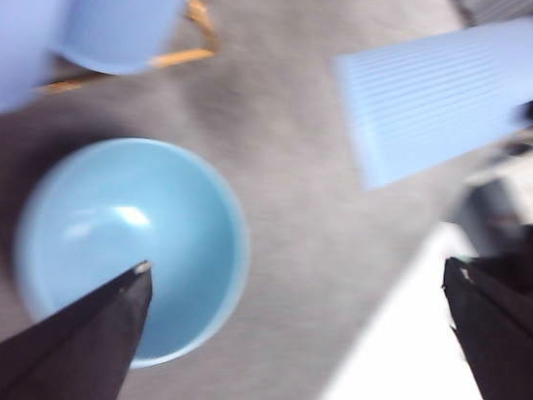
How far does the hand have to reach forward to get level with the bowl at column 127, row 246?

The bowl at column 127, row 246 is 13.4 cm ahead.

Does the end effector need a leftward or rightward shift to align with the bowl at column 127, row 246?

Left.

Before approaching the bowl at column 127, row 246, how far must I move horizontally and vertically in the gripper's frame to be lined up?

Shift 10.7 cm left and 7.0 cm down.

